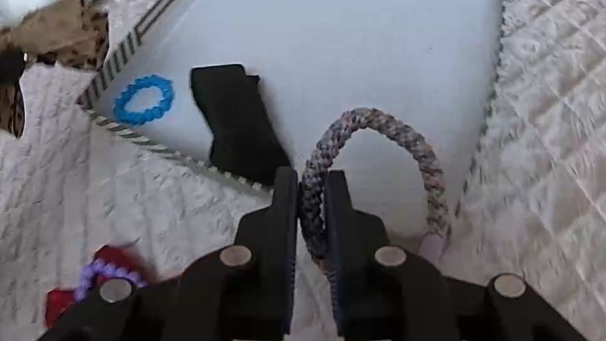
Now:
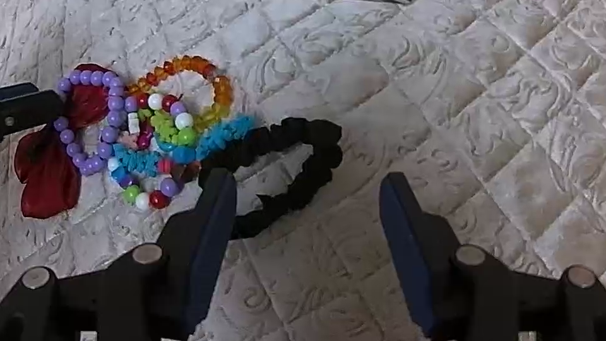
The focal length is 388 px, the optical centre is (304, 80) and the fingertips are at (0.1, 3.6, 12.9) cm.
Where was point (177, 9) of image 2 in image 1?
[202, 198]
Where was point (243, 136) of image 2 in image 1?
out of view
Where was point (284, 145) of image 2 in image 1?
out of view
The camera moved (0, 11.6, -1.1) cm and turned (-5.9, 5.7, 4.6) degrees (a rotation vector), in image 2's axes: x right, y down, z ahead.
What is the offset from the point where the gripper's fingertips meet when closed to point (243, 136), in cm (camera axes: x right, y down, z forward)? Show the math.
In image 1: out of view, so can't triangulate
Estimated depth: about 17.7 cm
Right of the camera = (x - centre x) * depth / focal length = (243 - 304) * 17.7 / 388 = -2.8 cm
Down from the camera = (y - centre y) * depth / focal length = (136 - 80) * 17.7 / 388 = 2.6 cm
Offset = (right, down, depth) - fingertips = (-2.8, 2.6, 17.7) - (0.1, 3.6, 12.9) = (-2.9, -1.0, 4.8) cm
Between the fingers? no
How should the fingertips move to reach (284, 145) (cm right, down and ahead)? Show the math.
In image 1: out of view, so can't triangulate
Estimated depth: about 17.5 cm
Right of the camera = (x - centre x) * depth / focal length = (284 - 304) * 17.5 / 388 = -0.9 cm
Down from the camera = (y - centre y) * depth / focal length = (145 - 80) * 17.5 / 388 = 2.9 cm
Offset = (right, down, depth) - fingertips = (-0.9, 2.9, 17.5) - (0.1, 3.6, 12.9) = (-1.0, -0.7, 4.6) cm
Between the fingers? no
